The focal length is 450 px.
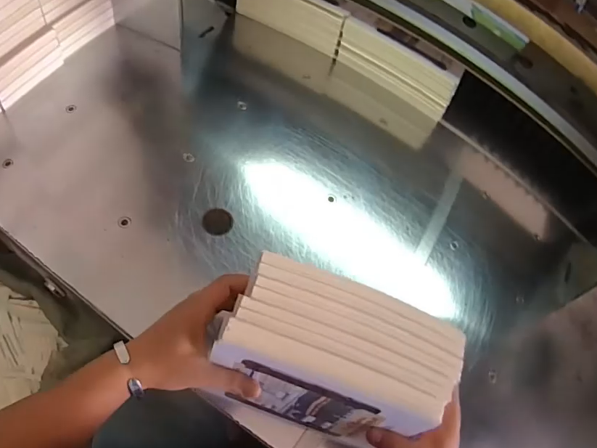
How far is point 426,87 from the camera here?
2.329 feet

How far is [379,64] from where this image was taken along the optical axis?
731 mm

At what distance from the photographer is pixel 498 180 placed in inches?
32.43

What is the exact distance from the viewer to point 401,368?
37.0 centimetres

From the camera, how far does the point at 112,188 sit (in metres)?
0.874

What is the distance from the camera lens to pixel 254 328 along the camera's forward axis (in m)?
0.358

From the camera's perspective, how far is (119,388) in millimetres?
376

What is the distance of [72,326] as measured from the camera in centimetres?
67.6

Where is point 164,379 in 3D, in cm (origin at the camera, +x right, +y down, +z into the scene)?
(-12.2, 14.6, 39.1)

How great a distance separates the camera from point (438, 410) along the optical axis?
0.362 metres
